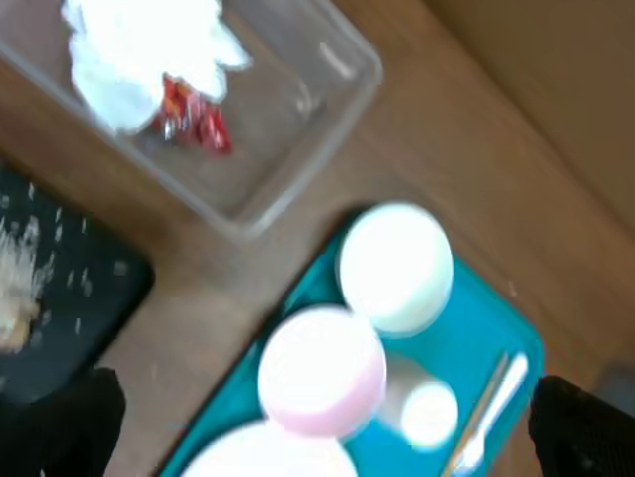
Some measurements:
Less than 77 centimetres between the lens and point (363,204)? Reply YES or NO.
YES.
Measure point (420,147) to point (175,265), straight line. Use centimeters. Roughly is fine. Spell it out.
Twenty-eight centimetres.
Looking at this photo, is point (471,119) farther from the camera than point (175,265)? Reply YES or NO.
YES.
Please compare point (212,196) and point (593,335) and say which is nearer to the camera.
Point (212,196).
